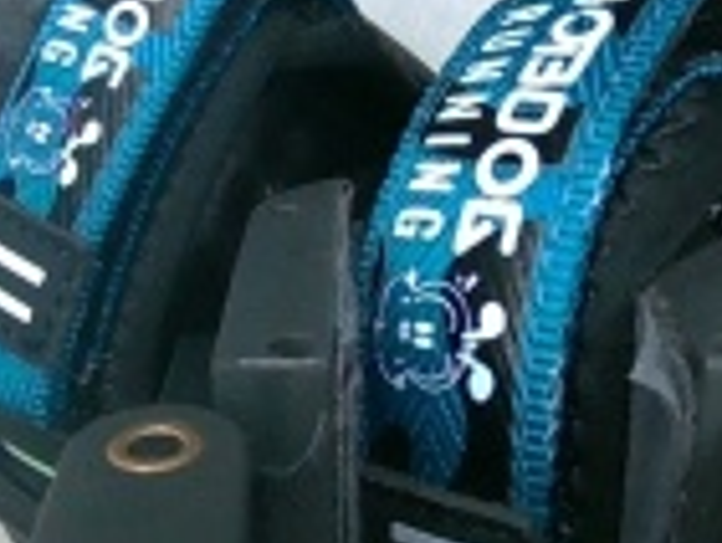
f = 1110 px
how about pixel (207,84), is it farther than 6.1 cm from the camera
yes
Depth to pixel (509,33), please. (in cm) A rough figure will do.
10 cm
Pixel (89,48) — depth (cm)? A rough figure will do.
12 cm
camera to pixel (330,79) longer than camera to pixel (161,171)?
yes
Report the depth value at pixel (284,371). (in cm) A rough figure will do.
8 cm
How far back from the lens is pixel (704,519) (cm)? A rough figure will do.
9 cm
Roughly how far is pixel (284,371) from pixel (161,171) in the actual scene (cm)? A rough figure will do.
4 cm
